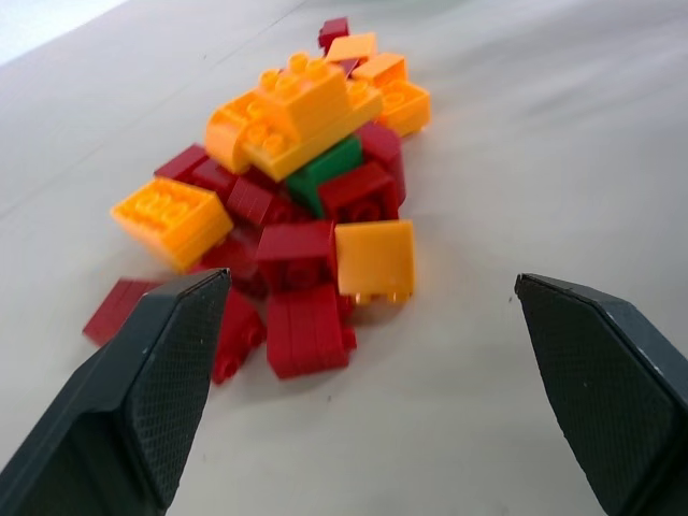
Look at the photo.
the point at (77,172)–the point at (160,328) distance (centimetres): 32
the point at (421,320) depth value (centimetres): 16
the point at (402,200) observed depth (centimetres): 20
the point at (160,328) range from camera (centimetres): 7
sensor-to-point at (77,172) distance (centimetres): 32
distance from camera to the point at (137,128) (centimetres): 35
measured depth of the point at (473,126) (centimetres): 24
